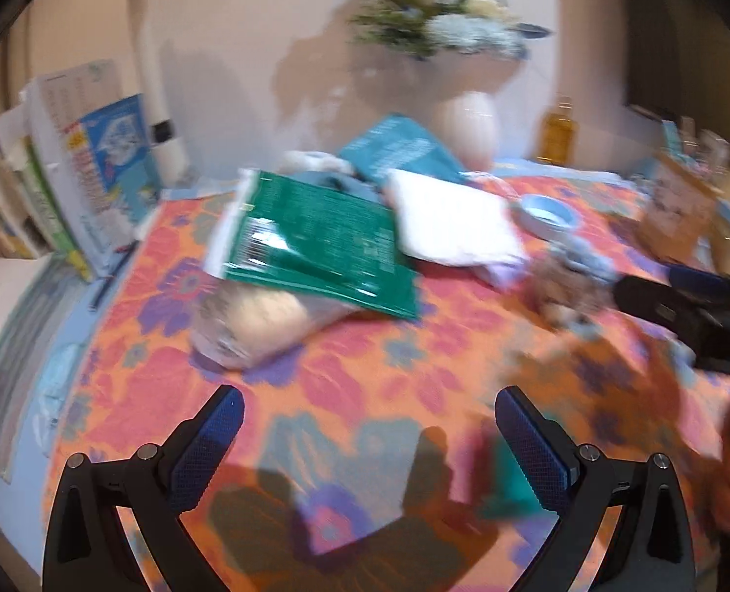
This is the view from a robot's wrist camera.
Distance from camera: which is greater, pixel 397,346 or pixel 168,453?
Pixel 397,346.

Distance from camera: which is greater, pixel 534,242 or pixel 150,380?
Pixel 534,242.

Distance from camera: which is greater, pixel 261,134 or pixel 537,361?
Pixel 261,134.

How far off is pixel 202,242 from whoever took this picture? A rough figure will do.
289 millimetres.

